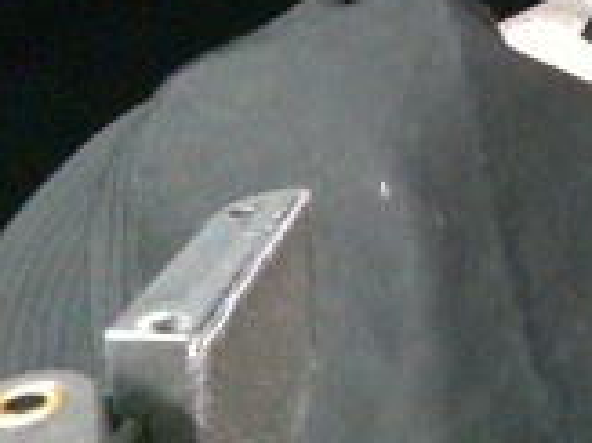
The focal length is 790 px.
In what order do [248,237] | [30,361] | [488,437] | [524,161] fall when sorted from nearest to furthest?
[248,237] < [488,437] < [524,161] < [30,361]

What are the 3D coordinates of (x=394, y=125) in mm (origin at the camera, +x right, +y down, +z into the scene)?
(21, -20, 163)

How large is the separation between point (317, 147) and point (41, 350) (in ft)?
0.479

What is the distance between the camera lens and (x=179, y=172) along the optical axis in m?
0.181

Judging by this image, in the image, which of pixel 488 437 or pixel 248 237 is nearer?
pixel 248 237

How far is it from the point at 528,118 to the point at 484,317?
0.161ft

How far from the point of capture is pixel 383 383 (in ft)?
0.494

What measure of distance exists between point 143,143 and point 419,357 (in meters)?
0.083

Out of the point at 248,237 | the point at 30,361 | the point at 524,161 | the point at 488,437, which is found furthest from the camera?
the point at 30,361

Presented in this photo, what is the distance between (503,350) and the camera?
0.150m

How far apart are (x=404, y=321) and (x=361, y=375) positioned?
1.3 centimetres

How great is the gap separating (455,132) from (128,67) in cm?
107.4

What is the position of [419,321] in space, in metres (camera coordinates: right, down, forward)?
(0.024, 0.019, 0.151)

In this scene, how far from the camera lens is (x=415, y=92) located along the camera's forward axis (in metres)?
0.166

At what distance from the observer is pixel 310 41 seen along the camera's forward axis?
184 mm

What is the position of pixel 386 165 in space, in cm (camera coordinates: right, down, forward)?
(1.9, -1.1, 16.0)

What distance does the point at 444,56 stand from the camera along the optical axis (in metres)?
0.169

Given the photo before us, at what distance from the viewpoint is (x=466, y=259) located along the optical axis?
6.07 inches

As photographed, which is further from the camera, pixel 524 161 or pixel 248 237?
pixel 524 161

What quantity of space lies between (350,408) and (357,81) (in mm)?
68

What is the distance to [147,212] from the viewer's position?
0.600ft

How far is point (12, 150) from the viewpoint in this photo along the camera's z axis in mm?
1201
